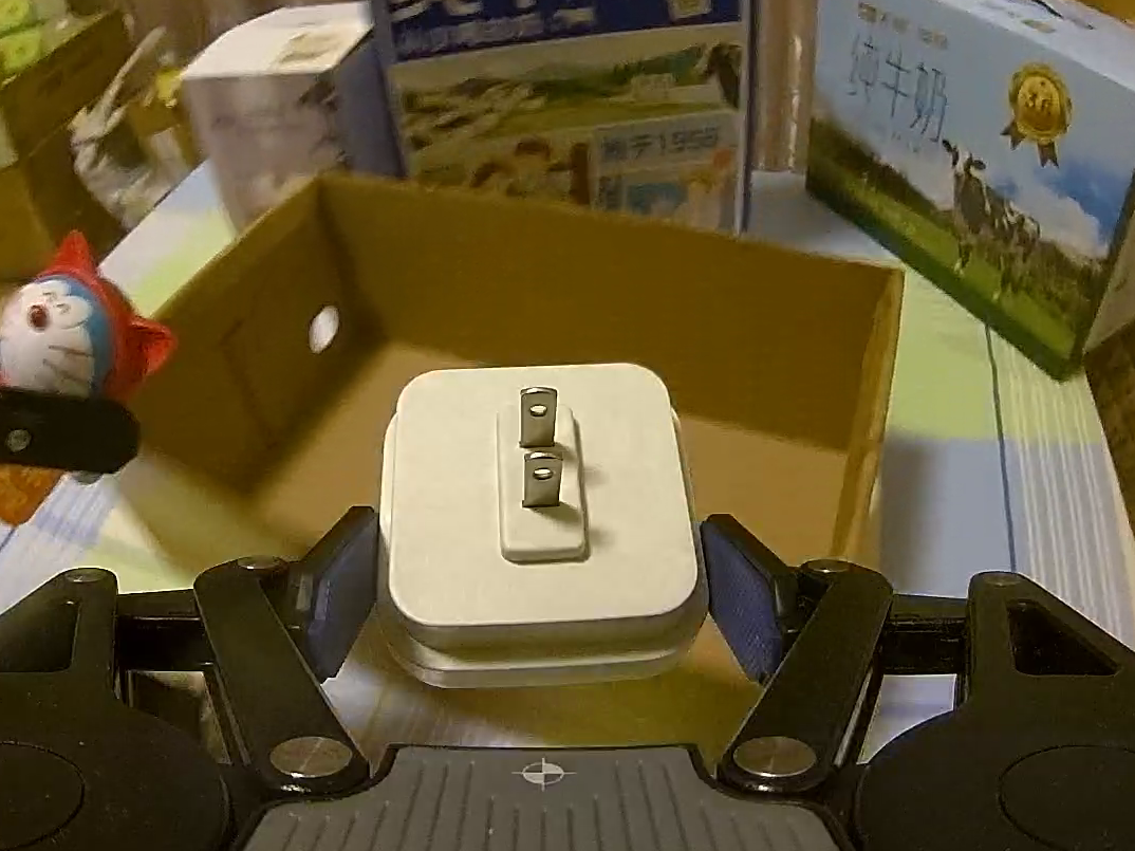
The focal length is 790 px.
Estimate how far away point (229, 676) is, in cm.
6.9
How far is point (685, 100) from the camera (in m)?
0.46
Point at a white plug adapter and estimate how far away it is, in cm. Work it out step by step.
Pixel: (534, 493)
Edges: (382, 530), (694, 520)
Apparent size = sqrt((694 - 382)^2 + (530 - 520)^2) = 312 px
Actual size: about 4.9 cm
Depth = focal length * actual size / apparent size = 790 * 4.9 / 312 = 12.4 cm
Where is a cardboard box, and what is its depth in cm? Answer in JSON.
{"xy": [1016, 140], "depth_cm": 40.1}
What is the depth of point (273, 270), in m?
0.43
